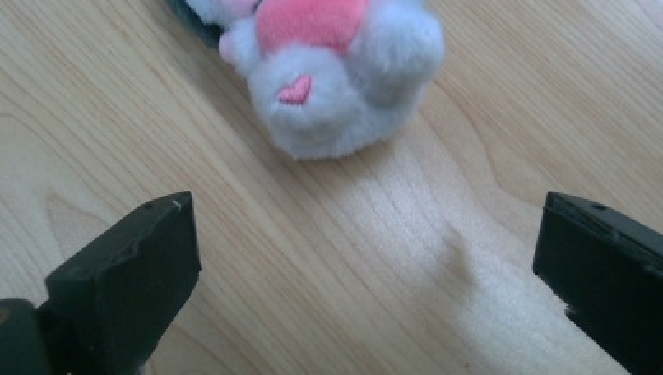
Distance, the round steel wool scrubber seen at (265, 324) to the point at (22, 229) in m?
Not found.
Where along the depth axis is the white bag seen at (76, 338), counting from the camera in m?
No white bag visible.
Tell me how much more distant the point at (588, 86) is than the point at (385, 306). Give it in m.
0.021 m.
